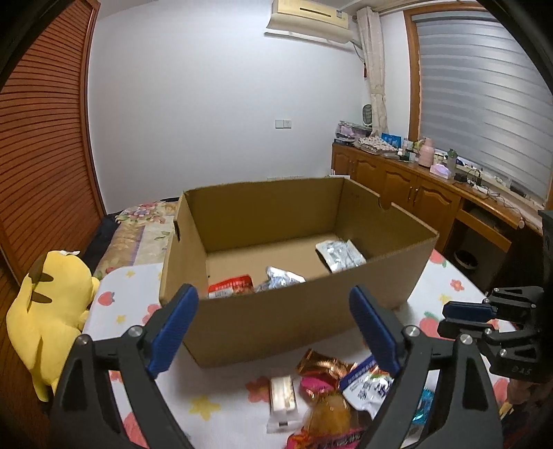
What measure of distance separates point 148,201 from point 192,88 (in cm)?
117.8

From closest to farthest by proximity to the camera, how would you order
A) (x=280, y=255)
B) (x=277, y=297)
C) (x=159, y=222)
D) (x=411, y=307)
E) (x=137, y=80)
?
(x=277, y=297), (x=411, y=307), (x=280, y=255), (x=159, y=222), (x=137, y=80)

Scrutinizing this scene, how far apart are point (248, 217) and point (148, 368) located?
32.6 cm

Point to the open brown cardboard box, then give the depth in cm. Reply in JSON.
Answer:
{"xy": [294, 321], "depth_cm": 18.0}

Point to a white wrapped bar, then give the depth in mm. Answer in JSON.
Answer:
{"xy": [282, 397], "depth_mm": 155}

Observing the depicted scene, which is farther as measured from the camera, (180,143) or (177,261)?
(180,143)

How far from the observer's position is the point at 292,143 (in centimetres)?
207.0

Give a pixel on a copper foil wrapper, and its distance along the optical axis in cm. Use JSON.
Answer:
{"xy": [323, 361], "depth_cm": 18.7}

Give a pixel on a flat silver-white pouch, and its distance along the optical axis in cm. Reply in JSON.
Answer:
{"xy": [340, 256], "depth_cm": 34.7}

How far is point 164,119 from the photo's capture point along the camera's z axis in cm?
154.1

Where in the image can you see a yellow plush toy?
(45, 311)

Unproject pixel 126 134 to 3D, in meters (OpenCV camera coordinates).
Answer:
(-1.374, -0.876, 1.460)

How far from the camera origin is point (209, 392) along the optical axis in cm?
16.5

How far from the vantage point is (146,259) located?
2.341 feet

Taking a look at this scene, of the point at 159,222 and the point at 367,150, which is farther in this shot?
the point at 367,150

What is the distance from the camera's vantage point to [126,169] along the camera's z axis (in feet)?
5.331

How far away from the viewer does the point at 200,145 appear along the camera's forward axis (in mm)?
1789

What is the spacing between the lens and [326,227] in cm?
43.4

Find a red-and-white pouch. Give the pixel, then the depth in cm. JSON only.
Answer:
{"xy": [230, 286], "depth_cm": 28.1}

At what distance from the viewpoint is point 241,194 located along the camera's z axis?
349 mm

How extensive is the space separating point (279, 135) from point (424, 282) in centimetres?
198.2

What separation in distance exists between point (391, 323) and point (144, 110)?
2.132 m

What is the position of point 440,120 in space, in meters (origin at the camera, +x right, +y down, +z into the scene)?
(1.430, -0.943, 1.230)
